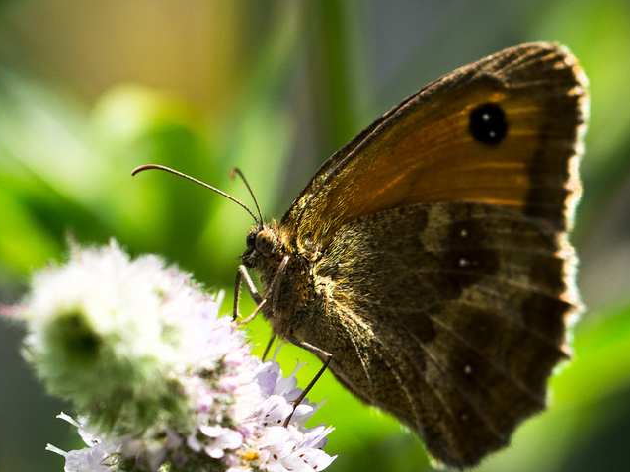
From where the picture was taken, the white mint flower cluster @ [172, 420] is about 3 inches away.
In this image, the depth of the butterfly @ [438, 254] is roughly 4 inches.
